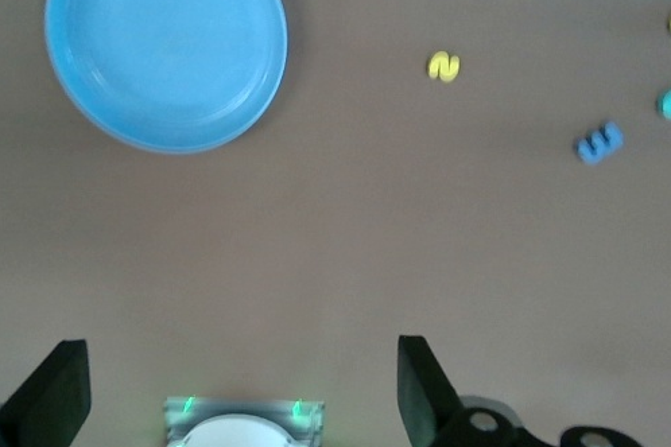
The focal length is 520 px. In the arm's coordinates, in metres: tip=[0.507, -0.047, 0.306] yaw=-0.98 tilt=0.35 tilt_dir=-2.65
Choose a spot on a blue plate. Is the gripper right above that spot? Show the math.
Blue plate: pixel (165, 26)
Spot straight below the gripper: (278, 72)
Error right in the picture: about -0.096 m
Error up in the picture: about 0.034 m
Picture right, in the arm's axes = (cos(yaw), sin(yaw)) = (cos(-0.98), sin(-0.98)) = (0.557, -0.830)
Picture up, in the arm's axes = (-sin(yaw), cos(yaw)) = (0.830, 0.557)
Move = error right * picture right + error up * picture up = -0.096 * (0.557, -0.830) + 0.034 * (0.830, 0.557) = (-0.025, 0.099) m
Goal = tip + move = (0.507, -0.047) + (-0.025, 0.099) = (0.482, 0.052) m
Length of the move = sqrt((-0.025)^2 + 0.099^2) = 0.102 m
Lined up (within 0.02 m)? 0.102 >= 0.02, so no
